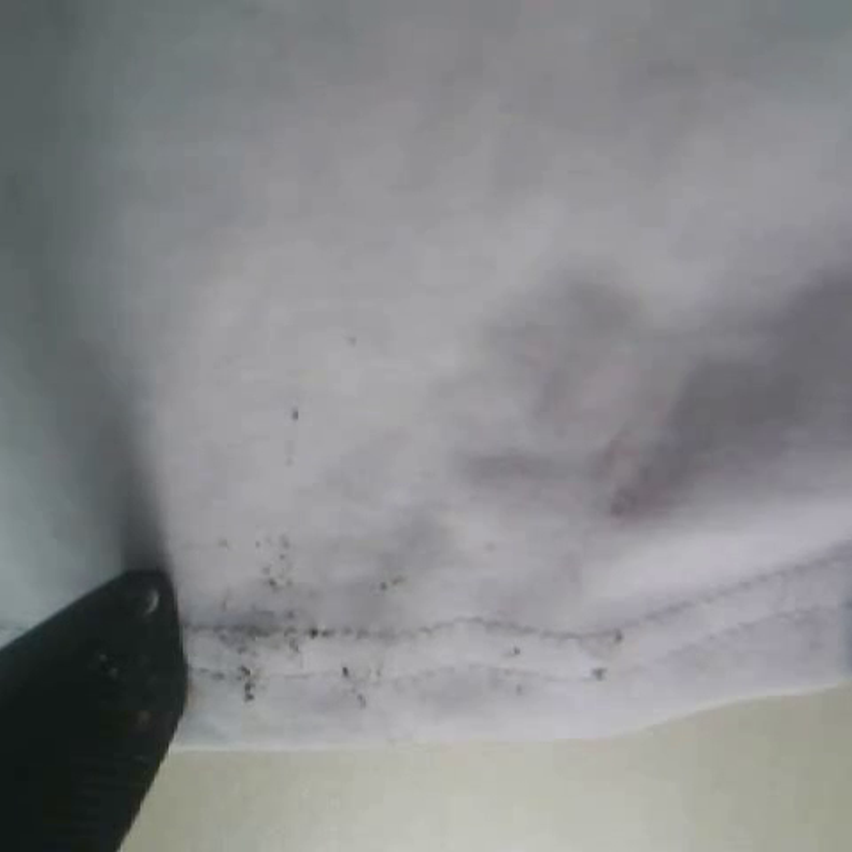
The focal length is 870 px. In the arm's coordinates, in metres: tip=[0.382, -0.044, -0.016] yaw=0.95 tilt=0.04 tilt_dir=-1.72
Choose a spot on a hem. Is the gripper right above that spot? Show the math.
Hem: pixel (490, 648)
Where the gripper would land: (534, 640)
Gap right in the image ≈ -0.006 m
Gap up in the image ≈ 0.001 m
Image right, in the arm's axes = (cos(yaw), sin(yaw)) = (cos(0.95), sin(0.95)) = (0.582, 0.813)
Image up, in the arm's axes = (-sin(yaw), cos(yaw)) = (-0.813, 0.582)
Move = gap right × image right + gap up × image up = -0.006 × (0.582, 0.813) + 0.001 × (-0.813, 0.582) = (-0.004, -0.004) m
New position = tip + move = (0.382, -0.044) + (-0.004, -0.004) = (0.378, -0.048) m
Length of the move = √((-0.004)² + (-0.004)²) = 0.006 m
Lined up (within 0.02 m)? 0.006 < 0.02, so yes
